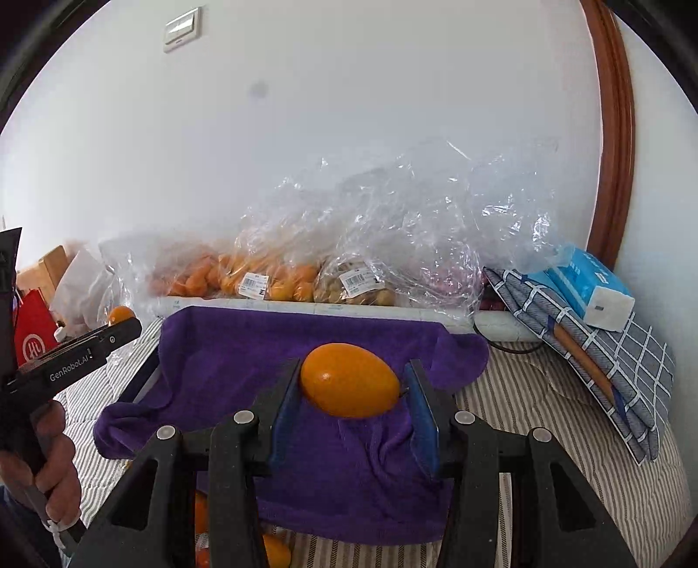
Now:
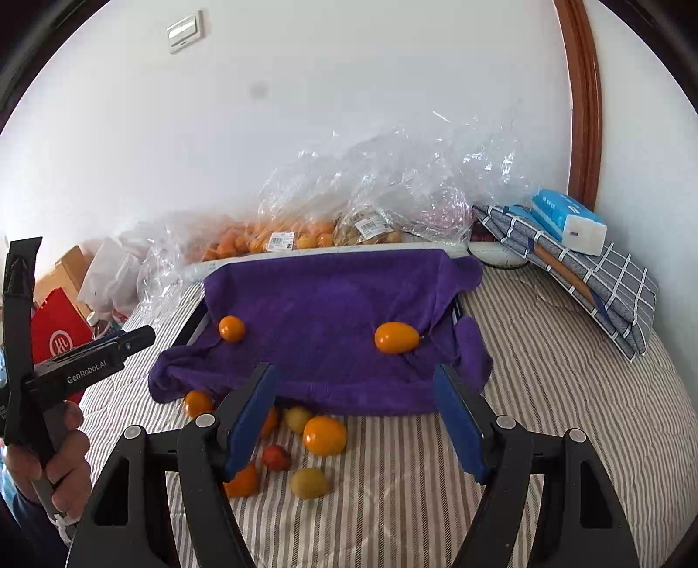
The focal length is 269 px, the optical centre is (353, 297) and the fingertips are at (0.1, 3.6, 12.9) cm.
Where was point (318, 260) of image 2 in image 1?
[289, 319]
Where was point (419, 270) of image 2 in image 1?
[412, 344]
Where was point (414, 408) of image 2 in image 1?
[374, 542]
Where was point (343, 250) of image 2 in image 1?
[320, 311]
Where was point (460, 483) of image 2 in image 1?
out of view
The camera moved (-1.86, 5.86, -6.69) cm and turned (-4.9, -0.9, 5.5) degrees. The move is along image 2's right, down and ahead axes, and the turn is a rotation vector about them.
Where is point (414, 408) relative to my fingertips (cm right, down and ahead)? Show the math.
In image 1: (374, 542)
Lens distortion: too large to triangulate
Depth ~ 20.7 cm
Right of the camera ~ 5.0 cm
Down from the camera ~ 9.3 cm
From the fingertips = (right, down, depth) - fingertips = (5.0, 9.3, 20.7) - (0.1, 3.6, 12.9) = (4.9, 5.7, 7.8) cm
Between the fingers? no
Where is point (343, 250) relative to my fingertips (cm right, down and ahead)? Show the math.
In image 1: (320, 311)
Lens distortion: small
With the camera's turn undone = (320, 311) rotated by (4.9, 0.9, -5.5) degrees = (325, 291)
Disparity in y = 291 - 250 = 41 px
Pixels from centre = 291 - 297 = -6 px
Depth = (focal length * move down - pixels from centre * move ahead) / disparity = (269 * 5.86 - (-6) * (-6.69)) / 41 = (1576.34 - 40.14) / 41 = 1536.2 / 41 = 37.5 cm
Right of the camera = (x - centre x) * depth / focal length = (343 - 353) * 37.5 / 269 = -1.4 cm
Down from the camera = (y - centre y) * depth / focal length = (250 - 297) * 37.5 / 269 = -6.6 cm
From the fingertips = (right, down, depth) - fingertips = (-1.4, -6.6, 37.5) - (0.1, 3.6, 12.9) = (-1.5, -10.2, 24.6) cm
Between the fingers? no
